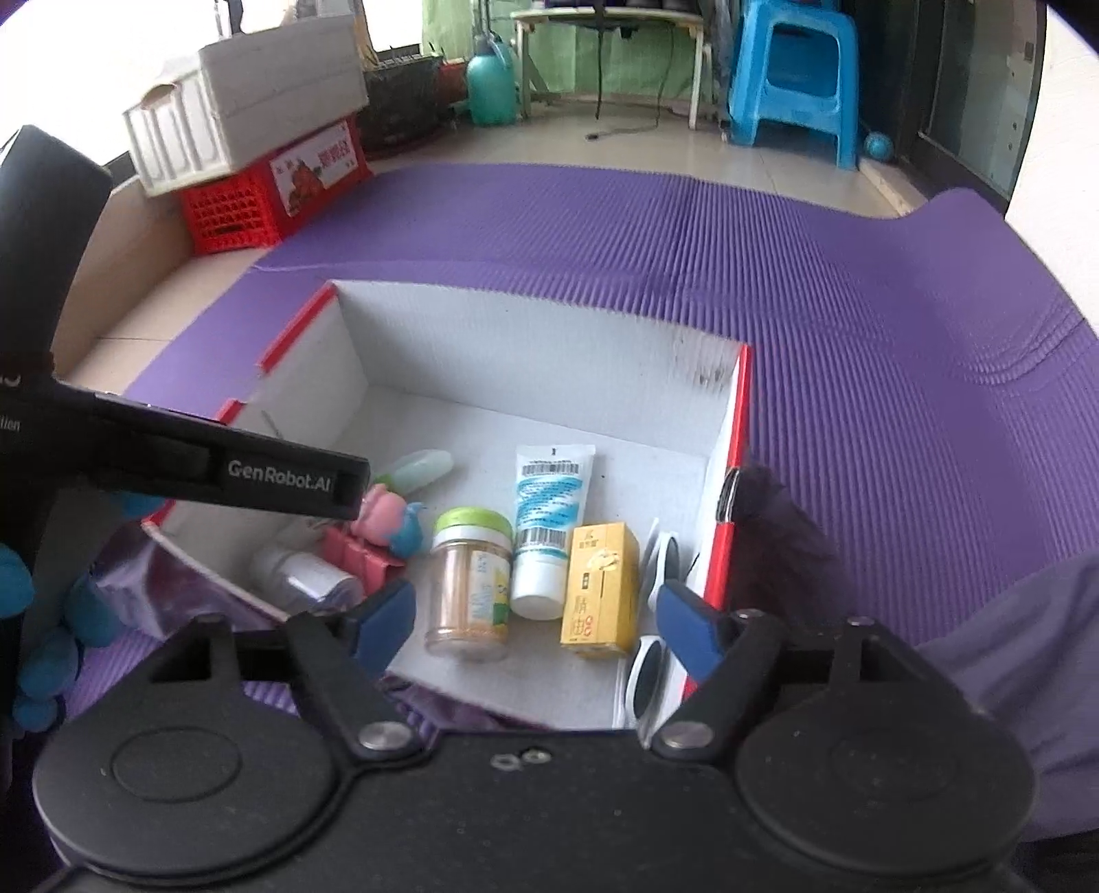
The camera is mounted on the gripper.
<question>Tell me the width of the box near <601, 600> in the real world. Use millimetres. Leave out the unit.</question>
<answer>37</answer>
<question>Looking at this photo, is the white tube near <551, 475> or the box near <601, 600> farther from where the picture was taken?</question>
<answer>white tube</answer>
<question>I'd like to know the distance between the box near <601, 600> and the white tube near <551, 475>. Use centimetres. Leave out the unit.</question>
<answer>9.4</answer>
